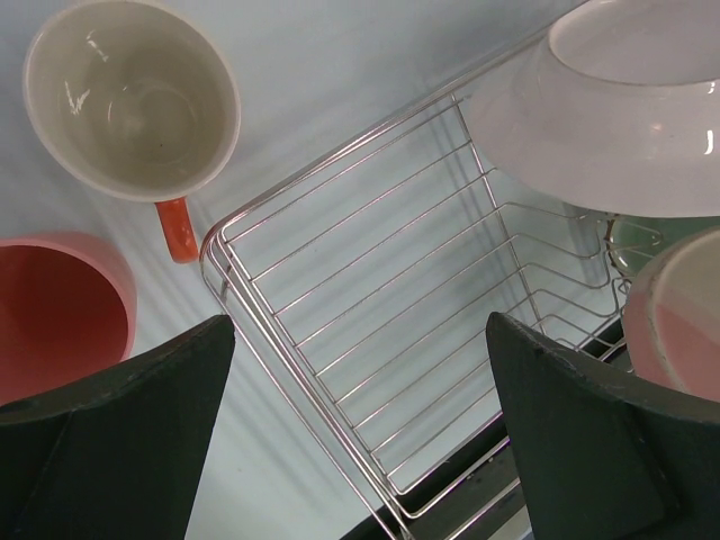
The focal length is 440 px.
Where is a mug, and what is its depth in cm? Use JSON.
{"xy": [131, 95], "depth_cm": 26.1}
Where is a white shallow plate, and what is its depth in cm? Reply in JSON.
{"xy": [605, 120], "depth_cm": 21.7}
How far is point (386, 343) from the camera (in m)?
0.372
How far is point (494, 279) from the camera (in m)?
0.401
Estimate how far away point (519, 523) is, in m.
0.360
